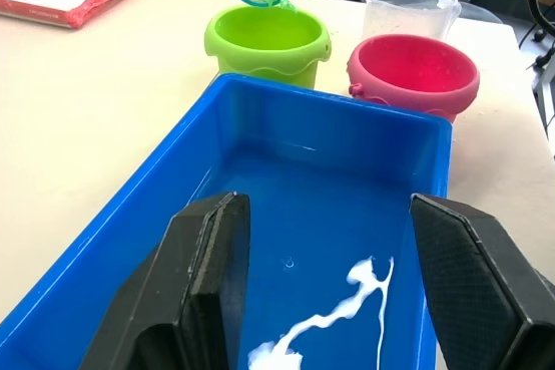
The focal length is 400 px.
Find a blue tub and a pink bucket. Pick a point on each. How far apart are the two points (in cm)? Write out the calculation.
Blue tub: at (330, 166), depth ≈ 33.6 cm
Pink bucket: at (408, 71), depth ≈ 38.7 cm
Offset across the image ≈ 13.1 cm
Depth offset = 38.7 − 33.6 = 5.1 cm
Distance = √(offset across the image² + depth offset²) = √(13.1² + 5.1²) = 14.1 cm
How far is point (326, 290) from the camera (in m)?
0.26
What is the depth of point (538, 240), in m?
0.33
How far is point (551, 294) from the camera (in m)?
0.06
